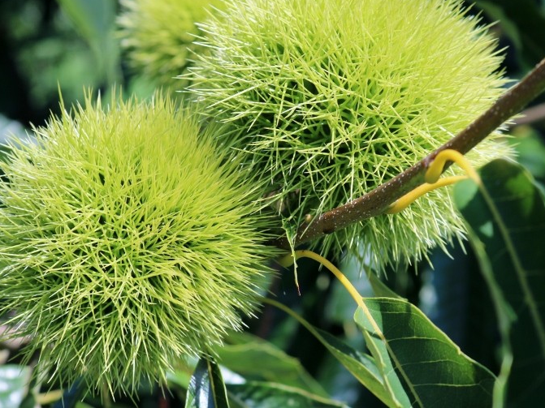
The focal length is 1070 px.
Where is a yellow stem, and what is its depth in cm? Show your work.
Location: (343, 283)
Endpoints: (307, 249), (386, 341)
Size in the image = sqrt((386 - 307)^2 + (341 - 249)^2) = 121 px
Physical size: about 2.4 cm
Depth = focal length * physical size / size in the image = 1070 * 2.4 / 121 = 21.2 cm
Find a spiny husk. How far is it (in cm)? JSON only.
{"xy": [348, 91], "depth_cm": 20.2}
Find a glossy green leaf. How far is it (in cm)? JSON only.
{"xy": [536, 48], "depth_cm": 27.2}
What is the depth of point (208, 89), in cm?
21.6
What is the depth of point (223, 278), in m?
0.21
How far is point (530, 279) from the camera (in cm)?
17.8
